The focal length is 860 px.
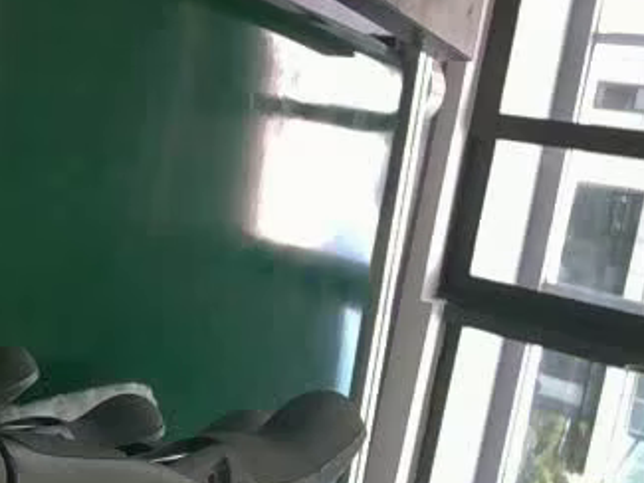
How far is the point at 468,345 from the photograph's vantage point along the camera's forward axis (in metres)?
2.984

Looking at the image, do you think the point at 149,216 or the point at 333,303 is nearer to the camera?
the point at 149,216

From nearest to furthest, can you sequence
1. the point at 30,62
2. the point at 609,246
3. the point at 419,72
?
the point at 30,62
the point at 419,72
the point at 609,246

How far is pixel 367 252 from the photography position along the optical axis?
0.851 m

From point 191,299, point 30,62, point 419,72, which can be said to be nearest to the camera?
point 30,62

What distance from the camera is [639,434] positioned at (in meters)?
2.822

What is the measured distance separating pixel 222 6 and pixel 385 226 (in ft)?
1.216

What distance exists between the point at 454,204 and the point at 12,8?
265.0 cm

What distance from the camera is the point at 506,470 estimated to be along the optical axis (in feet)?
9.697

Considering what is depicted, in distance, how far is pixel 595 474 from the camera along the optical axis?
9.388 feet

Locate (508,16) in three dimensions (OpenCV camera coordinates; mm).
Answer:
(587, -738, 2950)

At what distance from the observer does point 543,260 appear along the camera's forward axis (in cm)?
291.6

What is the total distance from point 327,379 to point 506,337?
2.186 meters

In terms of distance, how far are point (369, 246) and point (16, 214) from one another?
1.563 ft

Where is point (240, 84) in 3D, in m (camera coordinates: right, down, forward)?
(-0.058, -0.110, 0.597)

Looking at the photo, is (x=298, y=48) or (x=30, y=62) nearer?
(x=30, y=62)

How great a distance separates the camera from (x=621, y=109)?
2859 mm

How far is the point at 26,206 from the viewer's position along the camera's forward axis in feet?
1.400

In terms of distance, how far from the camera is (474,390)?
9.789ft

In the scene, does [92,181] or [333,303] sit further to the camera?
[333,303]

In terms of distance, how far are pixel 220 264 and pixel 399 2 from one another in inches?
8.94

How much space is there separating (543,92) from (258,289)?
2423 mm

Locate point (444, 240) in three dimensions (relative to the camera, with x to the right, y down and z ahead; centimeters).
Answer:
(38.0, -0.7, 294.6)
